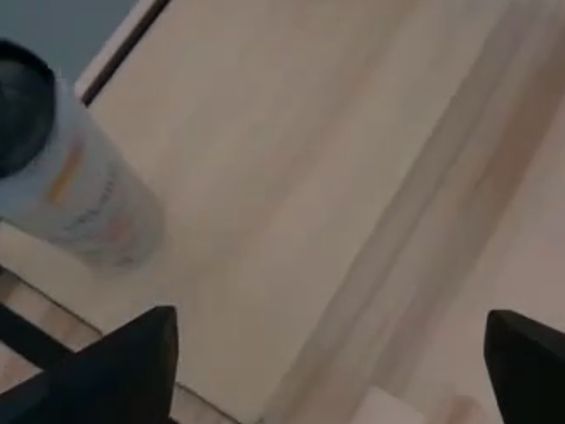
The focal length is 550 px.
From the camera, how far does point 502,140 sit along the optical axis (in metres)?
0.402

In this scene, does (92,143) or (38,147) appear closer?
(38,147)

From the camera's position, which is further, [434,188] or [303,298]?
[434,188]

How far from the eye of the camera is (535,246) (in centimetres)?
38.0

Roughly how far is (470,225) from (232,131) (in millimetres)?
177

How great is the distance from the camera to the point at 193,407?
12.87 inches

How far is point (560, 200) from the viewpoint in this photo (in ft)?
1.277

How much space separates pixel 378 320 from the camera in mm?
365

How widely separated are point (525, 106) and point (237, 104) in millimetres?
216

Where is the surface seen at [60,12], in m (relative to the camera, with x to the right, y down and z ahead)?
(-0.540, -0.483, 1.377)

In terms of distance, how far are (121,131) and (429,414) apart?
0.881ft

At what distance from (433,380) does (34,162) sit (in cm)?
27.9

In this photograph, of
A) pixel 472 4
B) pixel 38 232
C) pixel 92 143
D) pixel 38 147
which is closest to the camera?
pixel 38 147

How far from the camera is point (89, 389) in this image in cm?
6.7

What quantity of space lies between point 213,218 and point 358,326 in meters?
0.120

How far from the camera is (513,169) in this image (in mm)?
396

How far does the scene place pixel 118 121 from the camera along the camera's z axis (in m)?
0.356

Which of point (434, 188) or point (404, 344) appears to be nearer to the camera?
point (404, 344)

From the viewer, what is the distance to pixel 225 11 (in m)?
0.379

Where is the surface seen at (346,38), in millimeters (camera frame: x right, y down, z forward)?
(43, -115, 374)

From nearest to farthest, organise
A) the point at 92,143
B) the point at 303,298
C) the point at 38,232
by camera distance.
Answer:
the point at 92,143, the point at 38,232, the point at 303,298

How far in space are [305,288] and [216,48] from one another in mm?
169

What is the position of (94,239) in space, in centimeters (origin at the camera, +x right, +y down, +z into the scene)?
(-8.9, 1.3, 26.3)
